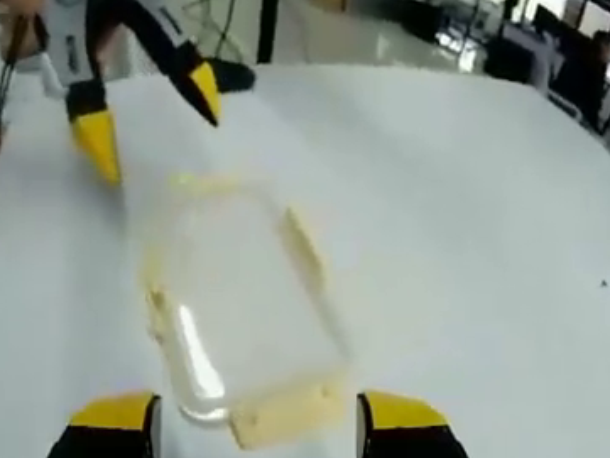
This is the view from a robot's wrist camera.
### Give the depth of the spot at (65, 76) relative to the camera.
It's about 168 millimeters away.

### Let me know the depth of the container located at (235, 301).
Roughly 224 millimeters from the viewpoint.

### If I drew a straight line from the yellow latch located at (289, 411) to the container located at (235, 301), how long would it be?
Around 79 millimeters.

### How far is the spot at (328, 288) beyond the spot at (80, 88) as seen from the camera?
That's about 70 millimeters.

